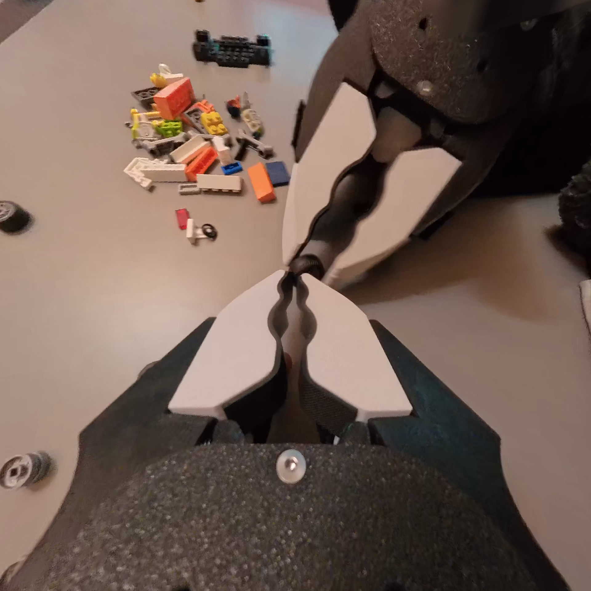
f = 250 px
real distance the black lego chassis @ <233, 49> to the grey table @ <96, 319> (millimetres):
312
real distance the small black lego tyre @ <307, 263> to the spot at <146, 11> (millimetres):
399
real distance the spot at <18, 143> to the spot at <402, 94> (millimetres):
293
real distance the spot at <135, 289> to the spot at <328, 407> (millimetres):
153
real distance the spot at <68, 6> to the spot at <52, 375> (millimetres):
425
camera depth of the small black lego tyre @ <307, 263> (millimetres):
141
